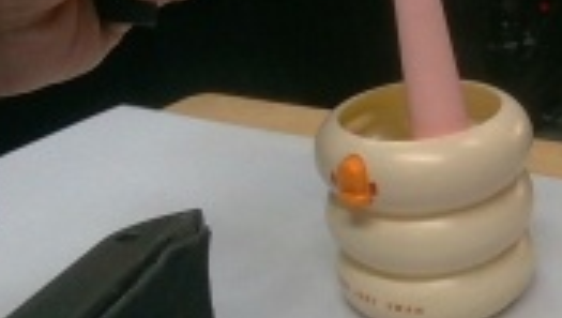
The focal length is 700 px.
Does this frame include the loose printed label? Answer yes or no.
no
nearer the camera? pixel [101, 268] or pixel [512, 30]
pixel [101, 268]
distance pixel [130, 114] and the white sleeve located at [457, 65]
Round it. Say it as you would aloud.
not found
